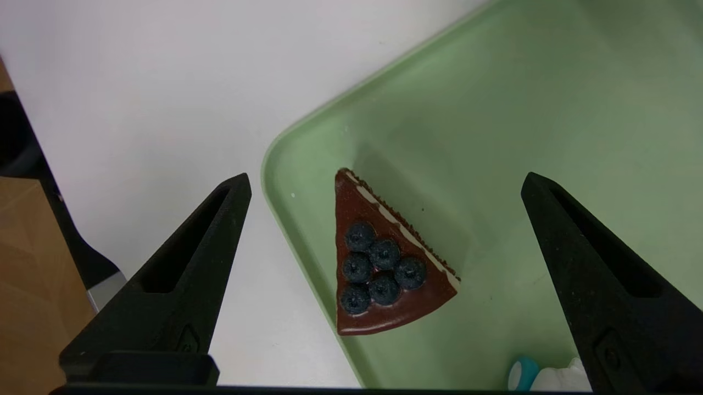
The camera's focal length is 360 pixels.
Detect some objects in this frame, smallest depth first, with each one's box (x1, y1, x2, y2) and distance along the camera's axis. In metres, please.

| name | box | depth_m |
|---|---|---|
| chocolate cake slice | [335, 168, 460, 335] | 0.184 |
| white and blue object | [508, 356, 540, 391] | 0.199 |
| green tray | [262, 0, 703, 389] | 0.207 |

